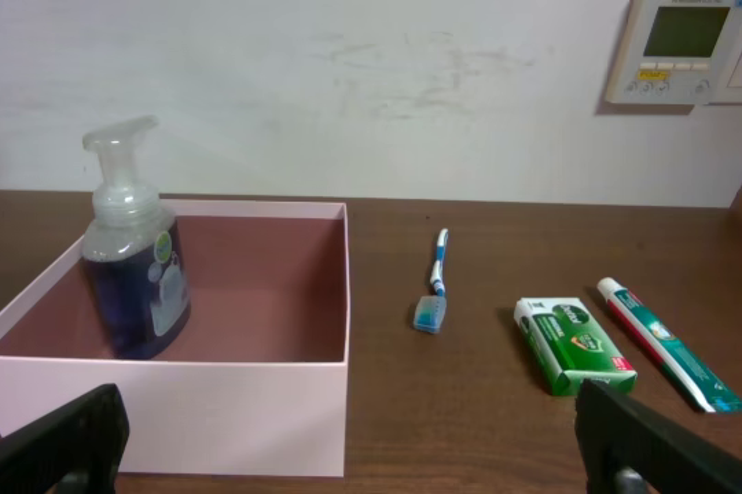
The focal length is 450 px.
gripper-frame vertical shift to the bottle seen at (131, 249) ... down by 5.4 centimeters
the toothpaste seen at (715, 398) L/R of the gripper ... right
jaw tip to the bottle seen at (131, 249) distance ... 24.8 centimeters
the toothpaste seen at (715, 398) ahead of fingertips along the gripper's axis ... 16.6 centimeters
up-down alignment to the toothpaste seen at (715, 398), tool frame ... down by 15.4 centimeters
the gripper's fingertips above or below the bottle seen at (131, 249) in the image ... below
